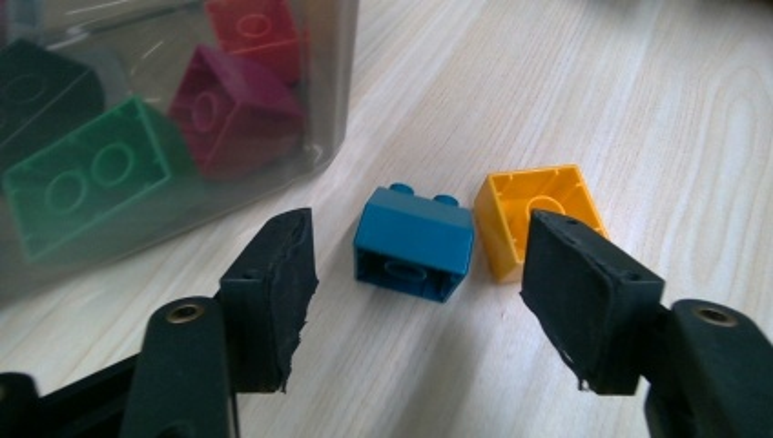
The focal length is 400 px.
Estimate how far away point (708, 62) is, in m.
0.192
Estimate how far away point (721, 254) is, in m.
0.147
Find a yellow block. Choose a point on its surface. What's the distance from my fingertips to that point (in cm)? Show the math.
Where the fingertips would meet: at (419, 245), depth ≈ 11.4 cm
Yellow block: at (549, 188), depth ≈ 13.5 cm
Ahead = object depth - fingertip depth = 13.5 - 11.4 = 2.1 cm
Right of the fingertips ≈ 4.6 cm
Down from the fingertips ≈ -1.8 cm
Distance = sqrt(ahead^2 + right^2 + down^2) = sqrt(2.1^2 + 4.6^2 + (-1.8)^2) = 5.4 cm
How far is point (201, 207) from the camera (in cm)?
14.0
